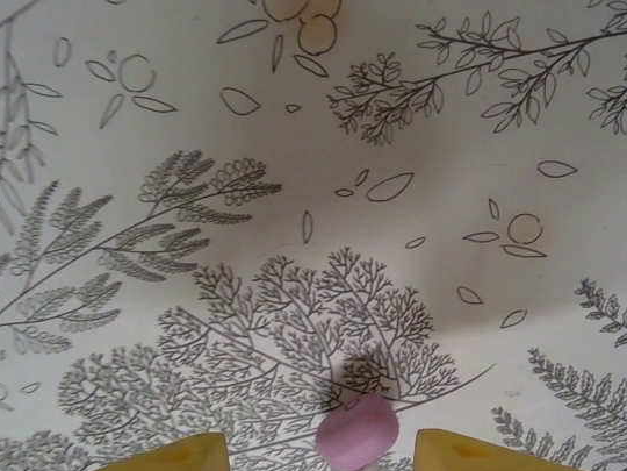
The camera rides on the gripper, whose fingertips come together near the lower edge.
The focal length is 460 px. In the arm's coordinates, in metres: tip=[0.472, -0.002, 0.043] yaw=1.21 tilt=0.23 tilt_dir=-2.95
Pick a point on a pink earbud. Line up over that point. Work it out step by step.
Pink earbud: pixel (355, 433)
Spot straight below the gripper: (332, 391)
Offset right in the image: about 0.007 m
Offset up in the image: about -0.005 m
Image right, in the arm's axes = (cos(yaw), sin(yaw)) = (cos(1.21), sin(1.21)) = (0.353, 0.936)
Image up, in the arm's axes = (-sin(yaw), cos(yaw)) = (-0.936, 0.353)
Move = offset right * image right + offset up * image up = 0.007 * (0.353, 0.936) + (-0.005) * (-0.936, 0.353) = (0.007, 0.005) m
New position = tip + move = (0.472, -0.002) + (0.007, 0.005) = (0.479, 0.003) m
Length of the move = sqrt(0.007^2 + 0.005^2) = 0.009 m
Lined up before moving (within 0.02 m)? 0.009 < 0.02, so yes
